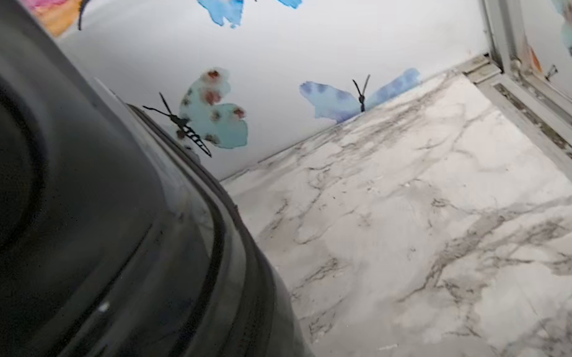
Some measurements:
Find the real distance, not the image one, between the spot at (440, 255) and the spot at (492, 148). I need it in m. Number only. 0.103
Tell me how far into the scene the spot at (380, 164) sits, measured from the camera. I need it in m. Number only. 0.362
Find the real distance, not the image one, between the spot at (323, 218) and the spot at (380, 164). I need it in m. Number only. 0.069
Depth of the spot at (492, 148) from the viewer in m? Number only. 0.306
